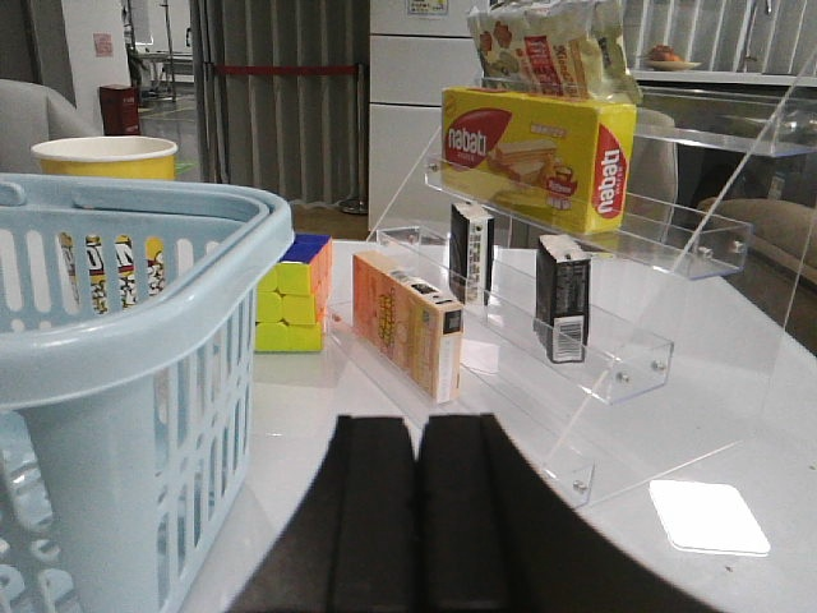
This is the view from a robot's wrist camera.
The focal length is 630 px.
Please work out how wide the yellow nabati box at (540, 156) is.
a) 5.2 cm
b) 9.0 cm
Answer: b
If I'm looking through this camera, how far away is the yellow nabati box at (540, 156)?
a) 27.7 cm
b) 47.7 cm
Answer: b
